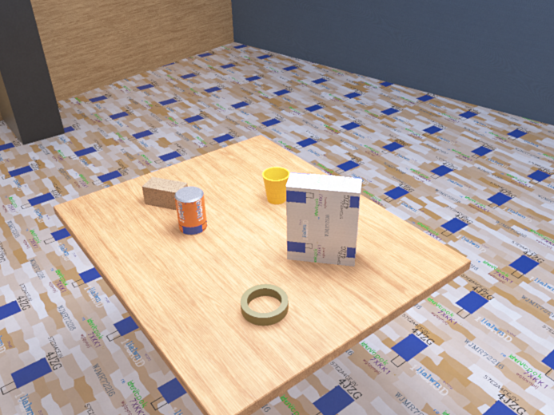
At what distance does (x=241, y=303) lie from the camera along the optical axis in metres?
1.169

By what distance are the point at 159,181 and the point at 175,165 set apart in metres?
0.207

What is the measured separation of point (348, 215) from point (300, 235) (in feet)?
0.434

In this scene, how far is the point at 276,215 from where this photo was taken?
1482mm

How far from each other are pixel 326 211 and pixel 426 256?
296 mm

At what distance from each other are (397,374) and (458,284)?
0.591 m

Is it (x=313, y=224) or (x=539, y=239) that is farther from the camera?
(x=539, y=239)

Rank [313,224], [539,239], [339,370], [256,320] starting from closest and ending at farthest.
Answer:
1. [256,320]
2. [313,224]
3. [339,370]
4. [539,239]

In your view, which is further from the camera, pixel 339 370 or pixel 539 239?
pixel 539 239

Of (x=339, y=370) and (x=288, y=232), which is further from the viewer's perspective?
(x=339, y=370)

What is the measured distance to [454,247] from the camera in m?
2.560

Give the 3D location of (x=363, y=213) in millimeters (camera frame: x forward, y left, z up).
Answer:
(1482, -239, -17)

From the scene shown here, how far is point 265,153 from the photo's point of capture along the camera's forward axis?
178.1 cm

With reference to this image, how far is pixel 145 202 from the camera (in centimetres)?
153.6

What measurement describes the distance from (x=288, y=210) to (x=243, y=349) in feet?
1.088

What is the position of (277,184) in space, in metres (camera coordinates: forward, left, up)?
(1.479, -0.002, 0.063)

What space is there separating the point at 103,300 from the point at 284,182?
47.91 inches

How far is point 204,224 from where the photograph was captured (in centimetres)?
141.7

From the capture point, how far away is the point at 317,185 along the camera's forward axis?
120.6cm

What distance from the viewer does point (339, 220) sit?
4.037 ft

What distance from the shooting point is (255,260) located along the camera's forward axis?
132.5 cm

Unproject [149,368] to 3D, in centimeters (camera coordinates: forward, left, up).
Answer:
(201.3, 47.1, -59.4)

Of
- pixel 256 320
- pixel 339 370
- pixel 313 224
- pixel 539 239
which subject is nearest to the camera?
pixel 256 320
